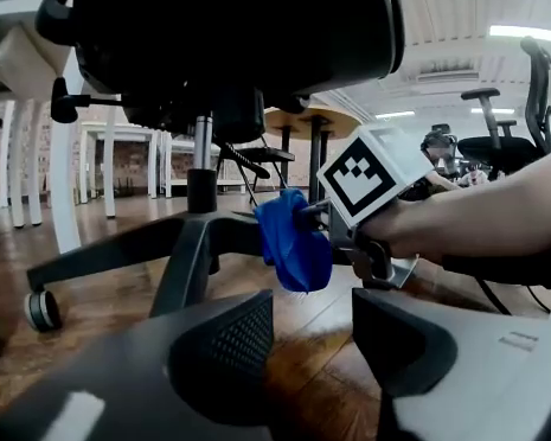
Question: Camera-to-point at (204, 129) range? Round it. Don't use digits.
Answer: Twenty-eight centimetres.

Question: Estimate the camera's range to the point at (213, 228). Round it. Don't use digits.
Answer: Twenty-eight centimetres.

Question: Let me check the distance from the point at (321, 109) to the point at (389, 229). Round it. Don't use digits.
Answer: One hundred twenty-three centimetres.

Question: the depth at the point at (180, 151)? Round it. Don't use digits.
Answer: Two hundred thirty centimetres.

